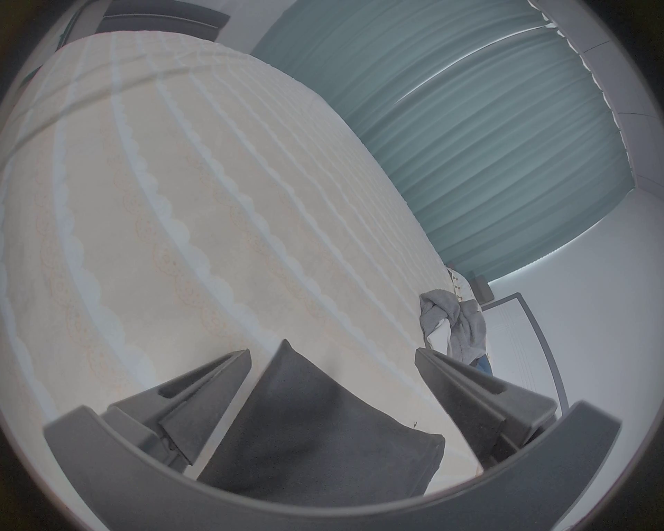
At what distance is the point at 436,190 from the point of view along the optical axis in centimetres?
121.4

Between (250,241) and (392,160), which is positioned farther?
(392,160)

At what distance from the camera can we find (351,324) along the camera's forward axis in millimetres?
211

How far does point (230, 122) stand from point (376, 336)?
38.0cm

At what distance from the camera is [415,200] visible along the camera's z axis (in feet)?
4.35

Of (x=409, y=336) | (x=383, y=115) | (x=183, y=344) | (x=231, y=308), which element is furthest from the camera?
(x=383, y=115)

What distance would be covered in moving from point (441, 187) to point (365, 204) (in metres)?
1.17

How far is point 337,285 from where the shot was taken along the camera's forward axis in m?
0.22

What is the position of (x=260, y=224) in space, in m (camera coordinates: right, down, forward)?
(-0.073, -0.043, 0.176)

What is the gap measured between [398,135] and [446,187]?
537 mm

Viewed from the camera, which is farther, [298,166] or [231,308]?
[298,166]

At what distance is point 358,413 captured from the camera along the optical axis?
14.3 cm

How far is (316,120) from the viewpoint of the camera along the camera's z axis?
20.06 inches

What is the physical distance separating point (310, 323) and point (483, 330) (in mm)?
469

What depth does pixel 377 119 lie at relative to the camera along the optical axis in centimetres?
112.4

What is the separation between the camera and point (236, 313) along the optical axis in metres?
0.12

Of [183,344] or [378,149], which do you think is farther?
[378,149]

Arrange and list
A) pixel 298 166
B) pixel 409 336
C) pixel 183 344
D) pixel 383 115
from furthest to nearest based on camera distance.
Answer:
pixel 383 115 → pixel 409 336 → pixel 298 166 → pixel 183 344

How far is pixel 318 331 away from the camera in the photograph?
172 millimetres

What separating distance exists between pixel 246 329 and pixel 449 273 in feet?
4.40

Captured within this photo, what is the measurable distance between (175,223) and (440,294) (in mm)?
529

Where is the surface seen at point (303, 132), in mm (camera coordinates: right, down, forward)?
(-68, -323, 369)

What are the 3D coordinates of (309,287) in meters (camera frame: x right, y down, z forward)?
(-0.024, 0.023, 0.189)
